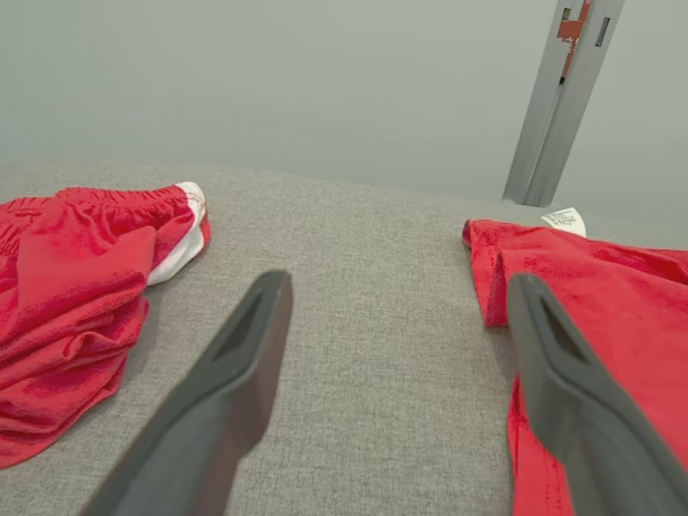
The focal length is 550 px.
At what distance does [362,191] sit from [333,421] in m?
0.252

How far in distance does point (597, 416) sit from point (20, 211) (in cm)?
33.8

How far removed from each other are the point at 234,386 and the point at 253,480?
0.495 ft

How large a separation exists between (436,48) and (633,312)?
1.637 feet

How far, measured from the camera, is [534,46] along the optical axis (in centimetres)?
66.8

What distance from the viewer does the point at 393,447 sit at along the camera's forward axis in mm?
229

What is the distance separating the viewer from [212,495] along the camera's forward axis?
7.1cm

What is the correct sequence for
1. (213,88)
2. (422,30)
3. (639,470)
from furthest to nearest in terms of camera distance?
1. (213,88)
2. (422,30)
3. (639,470)

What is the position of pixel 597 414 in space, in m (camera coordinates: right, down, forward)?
(0.035, 0.022, 0.073)

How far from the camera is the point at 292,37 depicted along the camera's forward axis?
68.6cm

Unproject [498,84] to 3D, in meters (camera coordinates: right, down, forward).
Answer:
(0.202, -0.227, 0.696)

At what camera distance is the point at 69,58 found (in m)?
0.721

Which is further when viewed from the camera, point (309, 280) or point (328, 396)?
point (309, 280)

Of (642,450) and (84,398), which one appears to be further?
(84,398)

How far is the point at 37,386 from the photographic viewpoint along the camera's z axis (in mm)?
216

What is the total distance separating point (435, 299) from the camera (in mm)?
316

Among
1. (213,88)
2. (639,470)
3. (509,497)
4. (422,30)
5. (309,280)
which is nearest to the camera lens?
(639,470)

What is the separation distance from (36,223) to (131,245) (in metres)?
0.053

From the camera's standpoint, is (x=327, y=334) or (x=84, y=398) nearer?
(x=84, y=398)

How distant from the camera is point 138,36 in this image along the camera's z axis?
2.296ft

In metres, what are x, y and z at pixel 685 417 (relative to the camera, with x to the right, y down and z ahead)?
(0.149, 0.070, 0.227)

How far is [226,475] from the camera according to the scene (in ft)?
0.247

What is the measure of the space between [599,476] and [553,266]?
0.249 metres
